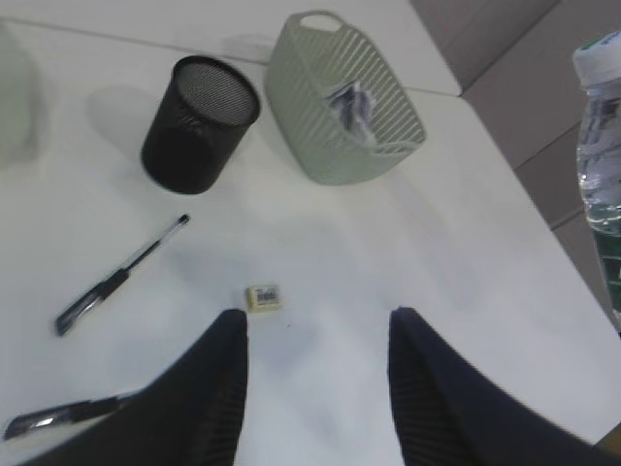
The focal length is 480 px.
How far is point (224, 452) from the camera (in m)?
0.094
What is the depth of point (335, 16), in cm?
62.0
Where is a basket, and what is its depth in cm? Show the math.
Pixel: (303, 62)
Endpoints: (287, 19), (380, 174)
Apparent size = √((380 − 287)² + (174 − 19)²) = 181 px
Physical size ≈ 21.7 cm
Depth = focal length × physical size / apparent size = 480 × 21.7 / 181 = 57.5 cm
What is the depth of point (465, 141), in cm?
83.5
